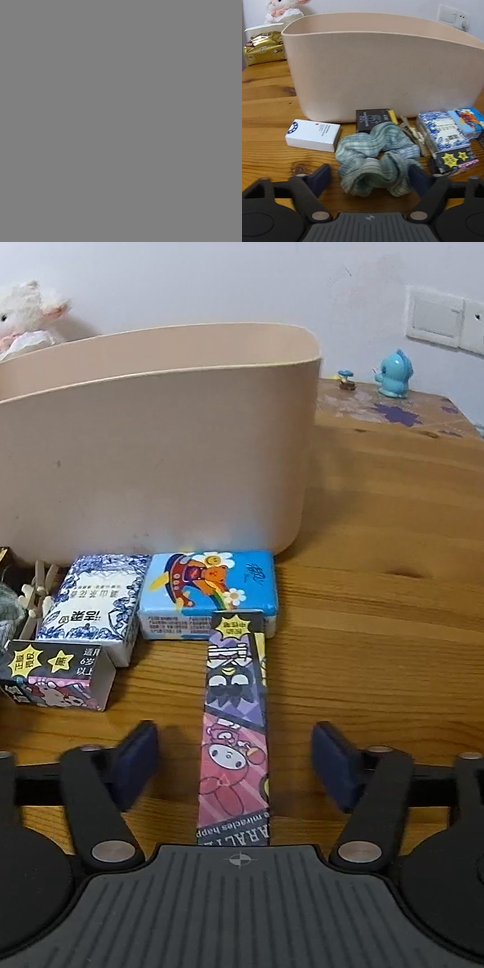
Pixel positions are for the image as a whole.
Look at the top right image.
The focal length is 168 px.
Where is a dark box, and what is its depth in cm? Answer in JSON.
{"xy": [371, 120], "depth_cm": 17.8}
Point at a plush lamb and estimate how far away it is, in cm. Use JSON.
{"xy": [284, 5], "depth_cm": 36.0}
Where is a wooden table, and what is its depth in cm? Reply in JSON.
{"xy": [247, 151], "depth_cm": 17.1}
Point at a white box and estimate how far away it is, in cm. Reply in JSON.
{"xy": [312, 135], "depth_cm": 17.9}
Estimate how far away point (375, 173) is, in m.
0.121
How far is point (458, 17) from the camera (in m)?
0.539
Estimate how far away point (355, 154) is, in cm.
14.5
